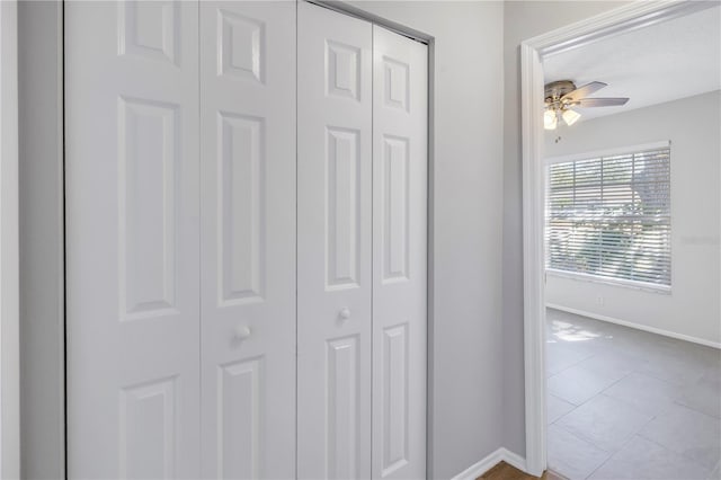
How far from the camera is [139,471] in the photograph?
102cm

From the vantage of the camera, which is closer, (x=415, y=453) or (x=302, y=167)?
(x=302, y=167)

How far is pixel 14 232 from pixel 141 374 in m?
0.47

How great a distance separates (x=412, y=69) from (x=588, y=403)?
2.64m

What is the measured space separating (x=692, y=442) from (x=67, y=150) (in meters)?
3.34

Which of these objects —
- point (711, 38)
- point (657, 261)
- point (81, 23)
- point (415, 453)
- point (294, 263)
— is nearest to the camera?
point (81, 23)

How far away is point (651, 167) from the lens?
424 cm

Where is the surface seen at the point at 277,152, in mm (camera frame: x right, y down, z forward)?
(-280, -295, 1226)

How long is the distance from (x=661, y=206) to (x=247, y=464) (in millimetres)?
4994

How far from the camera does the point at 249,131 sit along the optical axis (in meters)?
1.17

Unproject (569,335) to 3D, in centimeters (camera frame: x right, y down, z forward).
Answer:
(244, 111, 422)

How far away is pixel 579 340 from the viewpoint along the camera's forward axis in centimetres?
402

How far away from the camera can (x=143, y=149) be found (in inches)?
39.6

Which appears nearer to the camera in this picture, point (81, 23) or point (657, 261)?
point (81, 23)

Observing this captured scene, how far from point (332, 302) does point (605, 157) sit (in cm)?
481

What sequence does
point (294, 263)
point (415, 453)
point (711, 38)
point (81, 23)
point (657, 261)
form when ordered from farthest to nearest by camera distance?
point (657, 261)
point (711, 38)
point (415, 453)
point (294, 263)
point (81, 23)

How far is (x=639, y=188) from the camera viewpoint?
4371 millimetres

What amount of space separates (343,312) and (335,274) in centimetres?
15

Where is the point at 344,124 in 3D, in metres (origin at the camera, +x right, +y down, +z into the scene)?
(-0.06, -0.44, 1.37)

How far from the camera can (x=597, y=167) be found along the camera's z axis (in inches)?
188

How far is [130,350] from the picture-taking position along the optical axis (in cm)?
99

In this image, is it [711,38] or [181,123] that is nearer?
[181,123]

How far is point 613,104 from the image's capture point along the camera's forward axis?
3350 millimetres
